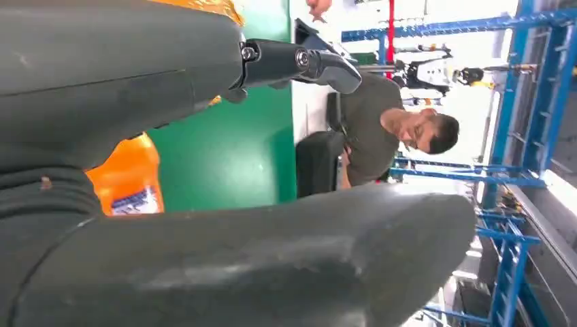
[request] What depth does the camera see the point at column 141, row 193 at? Report lengths in centimeters. A rough figure will do.
[reply] The point at column 141, row 193 sits about 28 centimetres away.
[request] Nearer to camera: the point at column 147, row 195, or the point at column 297, row 30?
[reply] That's the point at column 147, row 195.
[request] How far off is the point at column 257, row 29 from whoever took this picture? Report lengths in centimeters. A rough figure will do.
[reply] I'd estimate 57 centimetres.
